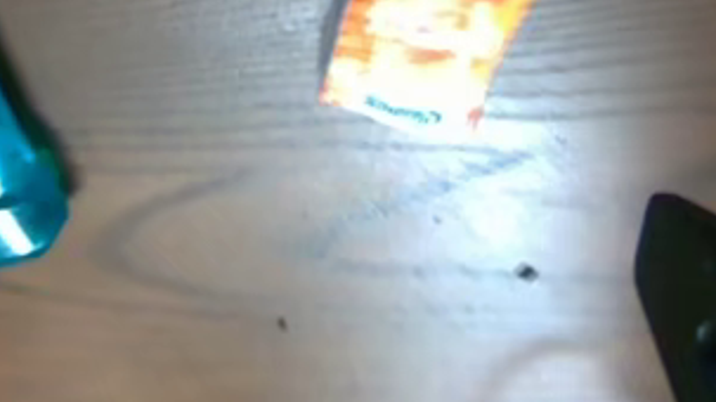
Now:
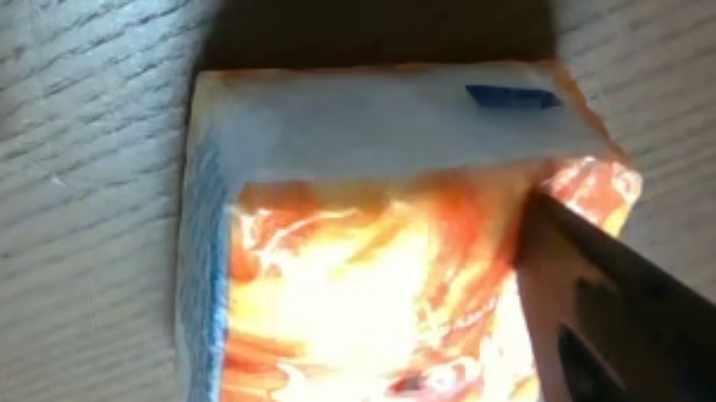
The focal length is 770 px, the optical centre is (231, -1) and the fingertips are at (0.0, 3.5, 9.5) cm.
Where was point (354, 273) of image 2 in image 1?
out of view
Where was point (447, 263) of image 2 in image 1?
out of view
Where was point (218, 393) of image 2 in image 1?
[347, 13]
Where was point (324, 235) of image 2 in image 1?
out of view
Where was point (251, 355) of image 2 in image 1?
out of view
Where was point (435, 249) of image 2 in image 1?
out of view
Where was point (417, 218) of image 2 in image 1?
out of view
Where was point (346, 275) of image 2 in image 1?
out of view
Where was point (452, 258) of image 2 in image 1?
out of view
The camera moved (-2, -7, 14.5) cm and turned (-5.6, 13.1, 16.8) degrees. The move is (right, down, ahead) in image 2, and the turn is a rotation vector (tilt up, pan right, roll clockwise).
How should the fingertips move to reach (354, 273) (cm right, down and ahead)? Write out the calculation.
In image 1: out of view, so can't triangulate
Estimated depth ≈ 8.8 cm
Right of the camera = (x − centre x) × depth ÷ focal length = (354 − 231) × 8.8 ÷ 770 = 1.4 cm
Down from the camera = (y − centre y) × depth ÷ focal length = (273 − (-1)) × 8.8 ÷ 770 = 3.1 cm
Offset = (right, down, depth) − fingertips = (1.4, 3.1, 8.8) − (0.0, 3.5, 9.5) = (1.4, -0.4, -0.7) cm
Between the fingers? yes
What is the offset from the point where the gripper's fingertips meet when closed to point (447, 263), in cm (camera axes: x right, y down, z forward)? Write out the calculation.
In image 1: out of view, so can't triangulate
Estimated depth ≈ 9.0 cm
Right of the camera = (x − centre x) × depth ÷ focal length = (447 − 231) × 9.0 ÷ 770 = 2.5 cm
Down from the camera = (y − centre y) × depth ÷ focal length = (263 − (-1)) × 9.0 ÷ 770 = 3.1 cm
Offset = (right, down, depth) − fingertips = (2.5, 3.1, 9.0) − (0.0, 3.5, 9.5) = (2.5, -0.4, -0.5) cm
Between the fingers? maybe
